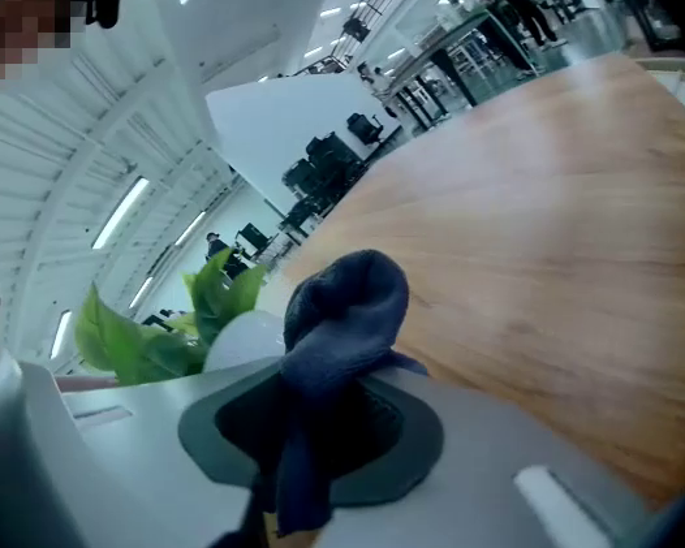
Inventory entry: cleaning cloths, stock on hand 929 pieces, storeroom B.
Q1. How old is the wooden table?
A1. Can't tell from the photo.

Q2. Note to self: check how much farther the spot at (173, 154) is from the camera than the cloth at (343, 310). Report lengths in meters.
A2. 2.07 m

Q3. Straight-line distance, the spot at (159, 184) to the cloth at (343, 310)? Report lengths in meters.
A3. 4.20 m

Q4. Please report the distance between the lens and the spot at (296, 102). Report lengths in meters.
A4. 3.34 m

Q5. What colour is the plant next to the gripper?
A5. Bright green.

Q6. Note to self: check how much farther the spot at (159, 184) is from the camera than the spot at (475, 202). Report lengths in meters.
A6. 2.13 m

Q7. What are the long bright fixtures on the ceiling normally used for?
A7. They are normally used to light up the room.

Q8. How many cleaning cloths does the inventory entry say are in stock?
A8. The entry lists 929 pieces in stock.

